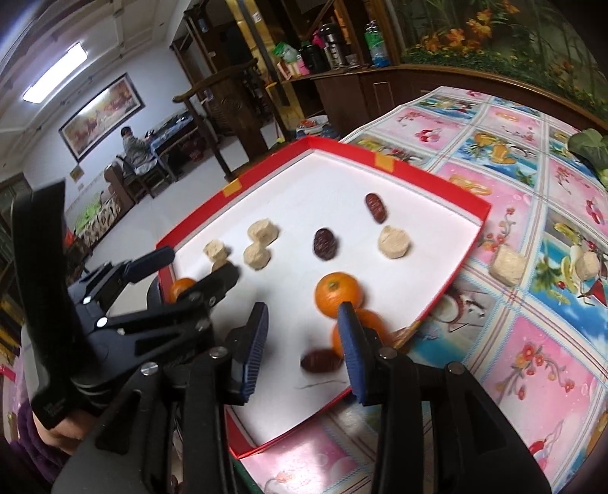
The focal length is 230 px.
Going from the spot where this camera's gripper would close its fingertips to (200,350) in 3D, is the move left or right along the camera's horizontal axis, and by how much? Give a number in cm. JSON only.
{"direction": "left", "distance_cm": 5.1}

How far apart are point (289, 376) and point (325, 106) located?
1.754 metres

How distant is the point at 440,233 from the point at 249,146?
1.070 meters

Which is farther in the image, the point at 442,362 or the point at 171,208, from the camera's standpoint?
the point at 171,208

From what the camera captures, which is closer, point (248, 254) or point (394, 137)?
point (248, 254)

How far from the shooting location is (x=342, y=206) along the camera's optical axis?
22.9cm

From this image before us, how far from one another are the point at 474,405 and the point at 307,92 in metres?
2.209

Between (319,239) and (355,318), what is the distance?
0.314 ft

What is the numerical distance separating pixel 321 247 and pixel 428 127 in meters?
0.301

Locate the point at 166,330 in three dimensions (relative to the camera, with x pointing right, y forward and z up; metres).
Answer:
(-0.066, 0.096, -0.039)

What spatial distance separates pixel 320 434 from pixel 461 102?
1.963 feet

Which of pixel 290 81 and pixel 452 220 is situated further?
pixel 290 81

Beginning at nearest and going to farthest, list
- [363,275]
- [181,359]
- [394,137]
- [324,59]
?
[181,359], [363,275], [394,137], [324,59]

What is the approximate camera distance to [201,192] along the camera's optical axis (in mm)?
2394

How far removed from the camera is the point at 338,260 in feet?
0.619

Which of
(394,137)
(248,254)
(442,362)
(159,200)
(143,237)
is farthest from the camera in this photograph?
(159,200)

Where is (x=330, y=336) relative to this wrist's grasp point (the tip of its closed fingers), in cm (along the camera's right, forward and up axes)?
(1.9, 2.2, -2.1)

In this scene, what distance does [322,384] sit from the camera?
0.431 feet

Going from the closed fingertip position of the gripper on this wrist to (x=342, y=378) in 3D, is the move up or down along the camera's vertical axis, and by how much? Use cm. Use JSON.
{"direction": "down", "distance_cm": 4.3}

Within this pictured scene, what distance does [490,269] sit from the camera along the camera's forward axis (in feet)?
0.446

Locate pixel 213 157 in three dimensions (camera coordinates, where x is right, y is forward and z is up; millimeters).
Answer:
(-1318, 3134, 1404)

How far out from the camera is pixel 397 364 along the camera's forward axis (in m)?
0.067

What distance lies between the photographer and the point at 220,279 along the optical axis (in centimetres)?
14.4

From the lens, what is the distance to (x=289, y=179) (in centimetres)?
29.1

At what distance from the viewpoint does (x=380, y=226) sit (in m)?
0.198

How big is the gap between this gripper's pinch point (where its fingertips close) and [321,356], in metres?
0.031

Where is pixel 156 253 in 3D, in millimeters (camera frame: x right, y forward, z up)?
(-128, 180, -2)
